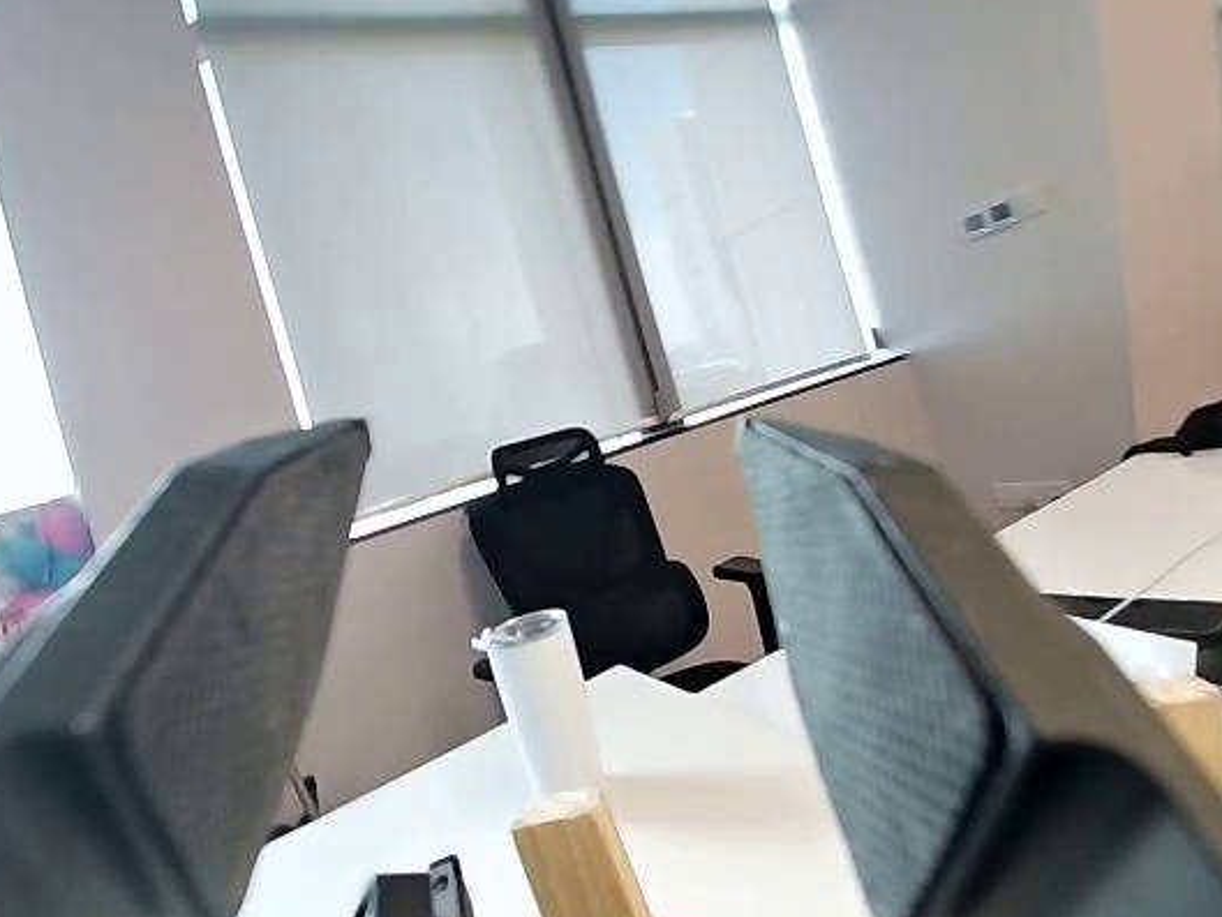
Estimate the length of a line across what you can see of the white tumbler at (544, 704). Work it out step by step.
Real size ≈ 8.0 cm
Edges: (506, 715), (586, 693)
Size in the image = sqrt((586 - 506)^2 + (715 - 693)^2) = 83 px
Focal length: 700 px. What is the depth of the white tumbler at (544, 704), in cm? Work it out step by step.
Distance from the camera = focal length * real size / size in the image = 700 * 8.0 / 83 = 67.5 cm
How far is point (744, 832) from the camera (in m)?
0.57
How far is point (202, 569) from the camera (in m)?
0.07
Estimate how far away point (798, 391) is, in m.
2.25
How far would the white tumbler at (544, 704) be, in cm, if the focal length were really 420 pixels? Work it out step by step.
Distance from the camera = focal length * real size / size in the image = 420 * 8.0 / 83 = 40.5 cm
